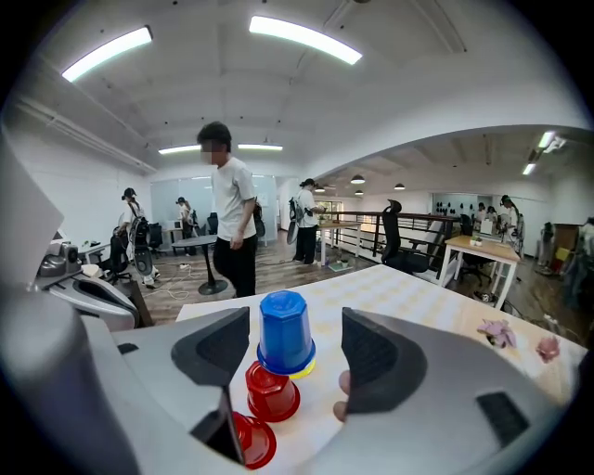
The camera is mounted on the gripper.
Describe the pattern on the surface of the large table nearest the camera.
It has a pale, checkered pattern of cream or yellowish patches on white.
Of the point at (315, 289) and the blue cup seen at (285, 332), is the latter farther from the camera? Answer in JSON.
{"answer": false}
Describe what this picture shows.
A gripper's jaws are around a blue cup beside red cups at a table in a large white workspace, with several people standing in the background.
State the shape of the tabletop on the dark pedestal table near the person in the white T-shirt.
Rounded
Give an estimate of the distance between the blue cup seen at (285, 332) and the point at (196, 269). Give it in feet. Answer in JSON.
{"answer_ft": 10}
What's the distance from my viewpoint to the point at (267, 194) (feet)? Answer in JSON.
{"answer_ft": 15}
